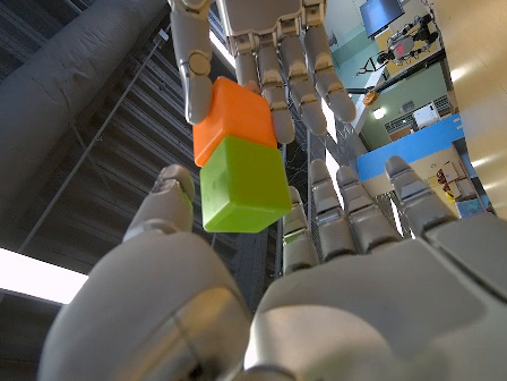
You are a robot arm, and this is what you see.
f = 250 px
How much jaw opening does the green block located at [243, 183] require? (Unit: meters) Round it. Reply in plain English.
The estimated width of the green block located at [243, 183] is 0.06 meters.

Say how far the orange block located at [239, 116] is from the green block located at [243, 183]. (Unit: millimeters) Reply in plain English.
Between the orange block located at [239, 116] and the green block located at [243, 183], the distance is 44 millimeters.

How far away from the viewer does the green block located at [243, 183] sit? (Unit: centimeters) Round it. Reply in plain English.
Relative to the camera, the green block located at [243, 183] sits at a depth of 15 centimeters.

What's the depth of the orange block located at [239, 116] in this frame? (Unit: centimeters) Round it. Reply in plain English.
The distance from the camera to the orange block located at [239, 116] is 17 centimeters.

